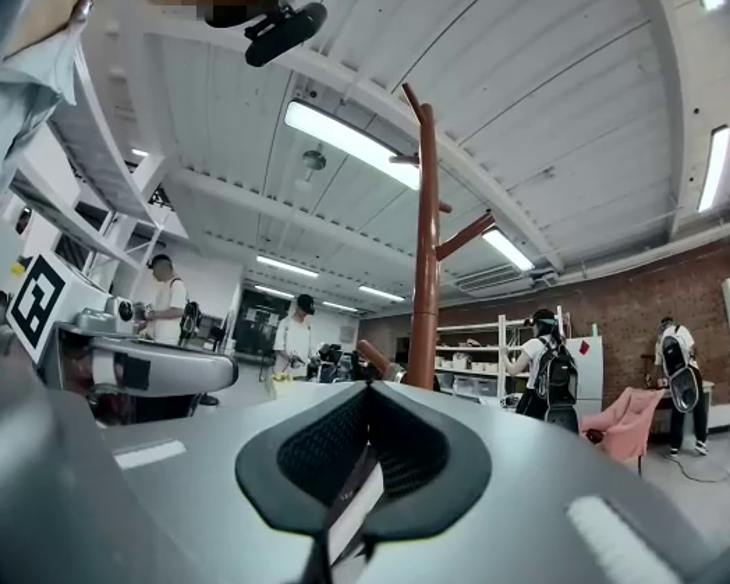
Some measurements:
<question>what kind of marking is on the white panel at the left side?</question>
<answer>a black and white square fiducial marker</answer>
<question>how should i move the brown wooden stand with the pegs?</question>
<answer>hold it by the main pole and keep it upright so it doesn't tip or catch its pegs on anything.</answer>
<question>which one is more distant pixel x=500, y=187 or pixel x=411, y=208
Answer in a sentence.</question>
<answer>Pixel x=411, y=208 lies farther out.</answer>
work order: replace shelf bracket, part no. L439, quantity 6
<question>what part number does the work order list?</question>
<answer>L439</answer>
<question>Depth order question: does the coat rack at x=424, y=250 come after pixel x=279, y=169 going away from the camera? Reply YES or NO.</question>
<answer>NO</answer>
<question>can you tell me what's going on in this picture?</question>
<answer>a wide-angle view from a gripper shows a workshop-like room where several people wearing backpacks stand at work areas, with a brown wooden coat rack in the middle.</answer>
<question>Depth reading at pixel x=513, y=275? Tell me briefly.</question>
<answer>Looks like 3.17 meters.</answer>
